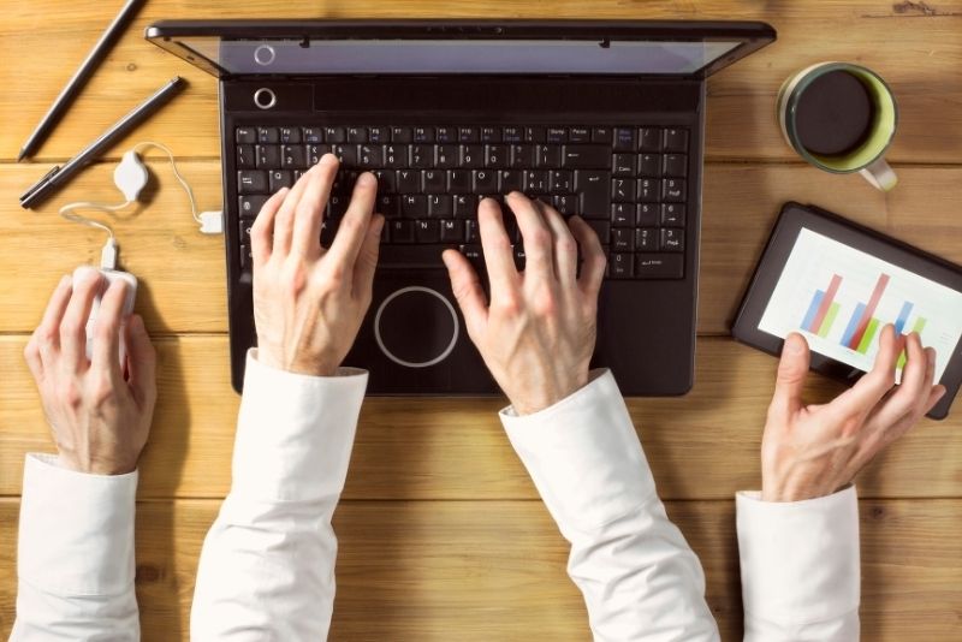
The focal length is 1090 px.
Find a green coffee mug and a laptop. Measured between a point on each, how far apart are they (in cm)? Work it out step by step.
Green coffee mug: pixel (872, 137), depth ~ 81.4 cm
Laptop: pixel (468, 150), depth ~ 79.2 cm
Difference in the image plane ~ 30.2 cm
Depth difference = 81.4 - 79.2 = 2.2 cm
Straight-line distance = sqrt(difference in the image plane**2 + depth difference**2) = sqrt(30.2**2 + 2.2**2) = 30.3 cm
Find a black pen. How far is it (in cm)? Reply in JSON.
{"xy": [99, 146], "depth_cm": 83.4}
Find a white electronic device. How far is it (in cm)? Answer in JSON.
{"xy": [96, 305], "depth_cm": 84.2}
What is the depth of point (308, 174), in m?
0.779
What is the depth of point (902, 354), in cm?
84.0
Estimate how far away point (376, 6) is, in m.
0.830
